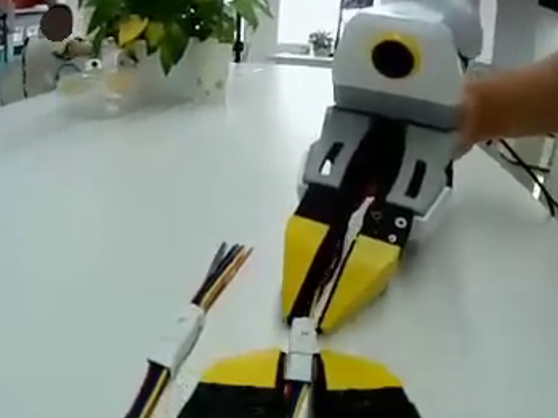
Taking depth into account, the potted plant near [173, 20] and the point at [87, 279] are 502 mm apart.
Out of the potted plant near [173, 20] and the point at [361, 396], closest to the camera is the point at [361, 396].
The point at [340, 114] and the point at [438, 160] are 66 mm apart.
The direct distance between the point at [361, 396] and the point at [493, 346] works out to 100 mm.
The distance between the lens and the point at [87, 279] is 166 mm.
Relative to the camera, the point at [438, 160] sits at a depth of 170 mm.
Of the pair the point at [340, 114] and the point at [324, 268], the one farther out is the point at [340, 114].
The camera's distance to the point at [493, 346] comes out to 130 mm.
